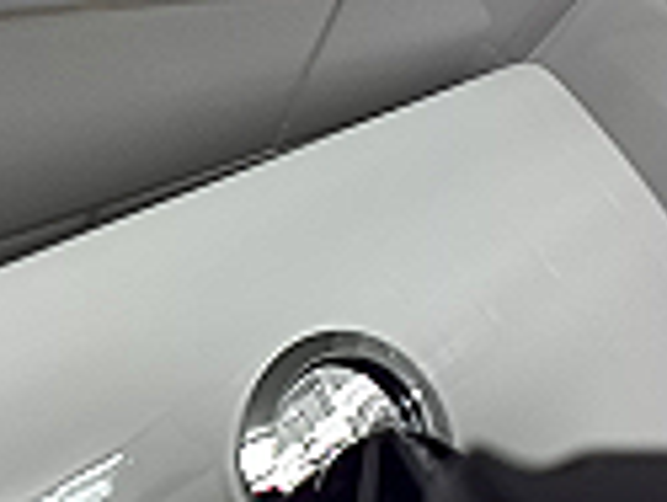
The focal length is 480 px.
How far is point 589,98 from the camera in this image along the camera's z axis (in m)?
0.304

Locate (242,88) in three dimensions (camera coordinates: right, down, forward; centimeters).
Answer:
(-3.1, -5.6, 16.4)

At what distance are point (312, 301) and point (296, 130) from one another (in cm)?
9.6

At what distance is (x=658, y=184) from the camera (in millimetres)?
293

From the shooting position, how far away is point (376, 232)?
0.168 m

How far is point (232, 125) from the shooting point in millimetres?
179

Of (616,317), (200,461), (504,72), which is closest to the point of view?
(200,461)

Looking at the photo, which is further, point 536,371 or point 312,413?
point 536,371

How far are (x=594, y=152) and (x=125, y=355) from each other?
9.18 inches

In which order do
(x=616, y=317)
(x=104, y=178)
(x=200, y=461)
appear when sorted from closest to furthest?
(x=200, y=461) → (x=104, y=178) → (x=616, y=317)

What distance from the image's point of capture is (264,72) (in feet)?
0.538

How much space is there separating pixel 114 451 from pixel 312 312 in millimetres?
64

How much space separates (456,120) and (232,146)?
0.332 feet

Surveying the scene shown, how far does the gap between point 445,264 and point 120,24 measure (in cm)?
12.3

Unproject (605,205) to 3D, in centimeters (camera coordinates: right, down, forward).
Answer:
(12.4, -2.1, 22.4)

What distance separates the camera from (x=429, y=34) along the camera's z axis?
0.710ft

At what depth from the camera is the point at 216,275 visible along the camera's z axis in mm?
139

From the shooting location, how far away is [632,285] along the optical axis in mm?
203

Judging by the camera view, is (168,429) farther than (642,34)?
No

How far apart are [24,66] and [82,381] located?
74 millimetres

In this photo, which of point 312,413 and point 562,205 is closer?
point 312,413

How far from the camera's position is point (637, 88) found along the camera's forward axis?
0.929ft

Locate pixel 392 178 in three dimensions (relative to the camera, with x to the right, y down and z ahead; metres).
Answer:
(0.022, -0.027, 0.185)
